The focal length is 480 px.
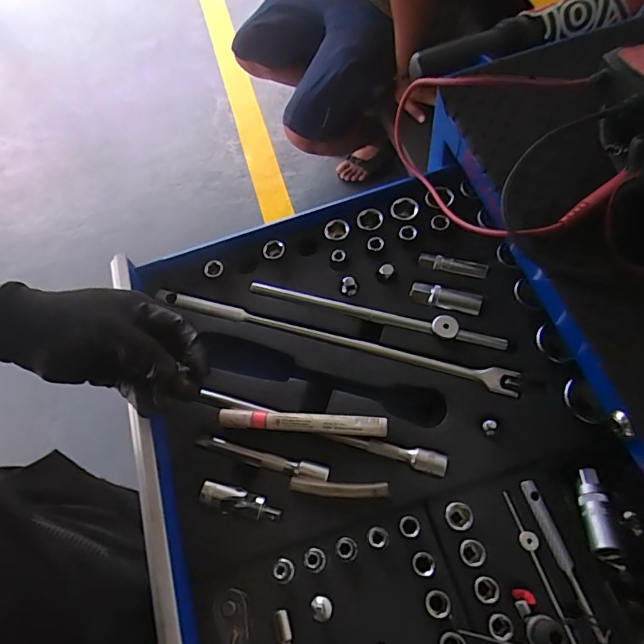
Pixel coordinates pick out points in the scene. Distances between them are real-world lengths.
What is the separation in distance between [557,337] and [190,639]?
0.374 metres

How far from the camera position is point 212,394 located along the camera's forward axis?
1.419 feet

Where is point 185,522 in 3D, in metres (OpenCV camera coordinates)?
(-0.112, 0.163, 0.389)

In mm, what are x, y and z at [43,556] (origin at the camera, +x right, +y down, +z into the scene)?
(-220, 185, 379)

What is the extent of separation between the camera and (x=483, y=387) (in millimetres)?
409

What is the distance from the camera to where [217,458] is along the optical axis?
16.20 inches

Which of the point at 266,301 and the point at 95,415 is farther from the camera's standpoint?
the point at 95,415

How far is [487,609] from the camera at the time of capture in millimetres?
336

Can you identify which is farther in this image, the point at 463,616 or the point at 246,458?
the point at 246,458

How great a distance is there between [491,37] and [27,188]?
1.733 m

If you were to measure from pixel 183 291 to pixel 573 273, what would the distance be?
350mm

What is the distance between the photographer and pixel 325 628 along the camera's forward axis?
34.8cm

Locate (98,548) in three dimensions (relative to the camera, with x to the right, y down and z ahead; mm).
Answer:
(-185, 188, 397)

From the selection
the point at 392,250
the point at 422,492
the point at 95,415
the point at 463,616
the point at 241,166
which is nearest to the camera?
the point at 463,616

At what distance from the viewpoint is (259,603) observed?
35.9 cm

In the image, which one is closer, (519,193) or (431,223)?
(519,193)

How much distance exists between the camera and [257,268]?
1.580ft

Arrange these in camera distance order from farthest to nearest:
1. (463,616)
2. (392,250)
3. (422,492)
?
(392,250)
(422,492)
(463,616)

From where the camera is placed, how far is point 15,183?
1.718 metres

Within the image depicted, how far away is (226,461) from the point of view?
0.410 m

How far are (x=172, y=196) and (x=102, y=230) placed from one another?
278 millimetres

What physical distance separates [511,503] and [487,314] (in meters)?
0.159

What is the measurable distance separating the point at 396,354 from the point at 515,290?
12.1 centimetres
